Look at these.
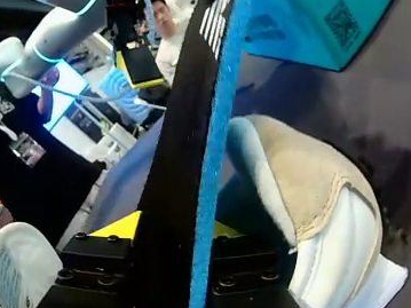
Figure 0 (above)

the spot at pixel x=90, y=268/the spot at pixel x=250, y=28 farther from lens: The spot at pixel x=250, y=28
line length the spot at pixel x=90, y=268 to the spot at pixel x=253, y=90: 37.9 cm
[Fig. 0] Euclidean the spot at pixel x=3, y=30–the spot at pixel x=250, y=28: 692.4 cm
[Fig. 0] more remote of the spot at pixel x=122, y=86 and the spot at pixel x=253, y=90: The spot at pixel x=122, y=86
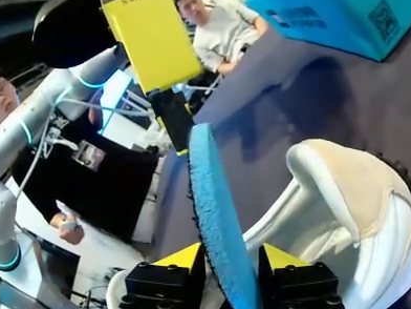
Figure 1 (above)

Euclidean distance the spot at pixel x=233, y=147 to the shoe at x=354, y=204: 37.0 cm
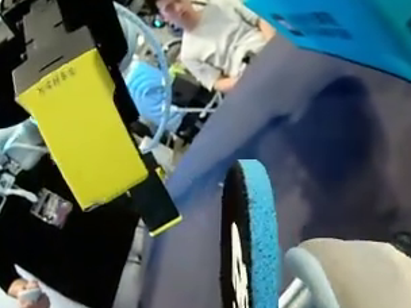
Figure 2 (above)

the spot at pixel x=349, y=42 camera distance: 27.4 cm
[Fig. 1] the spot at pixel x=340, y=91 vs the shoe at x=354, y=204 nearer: The shoe at x=354, y=204
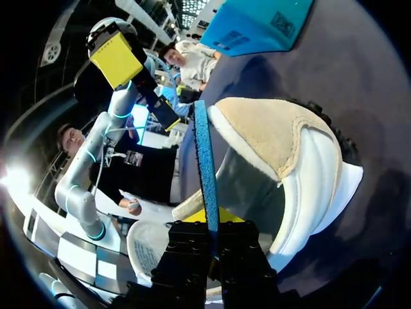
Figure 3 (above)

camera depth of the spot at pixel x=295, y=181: 6.2 cm
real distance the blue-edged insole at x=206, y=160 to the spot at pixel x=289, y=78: 19.8 cm
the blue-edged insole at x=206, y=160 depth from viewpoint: 7.1 cm
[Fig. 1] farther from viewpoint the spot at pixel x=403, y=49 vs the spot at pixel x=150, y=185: The spot at pixel x=150, y=185
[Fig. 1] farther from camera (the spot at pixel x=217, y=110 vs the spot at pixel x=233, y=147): The spot at pixel x=217, y=110
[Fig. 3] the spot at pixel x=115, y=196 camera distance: 70.0 cm
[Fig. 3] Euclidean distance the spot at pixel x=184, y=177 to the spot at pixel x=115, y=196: 55.1 cm
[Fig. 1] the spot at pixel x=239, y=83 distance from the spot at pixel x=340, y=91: 38.9 cm
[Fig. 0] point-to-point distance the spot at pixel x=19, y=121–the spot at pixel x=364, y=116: 100.1 cm
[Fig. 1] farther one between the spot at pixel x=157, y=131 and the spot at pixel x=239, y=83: The spot at pixel x=157, y=131
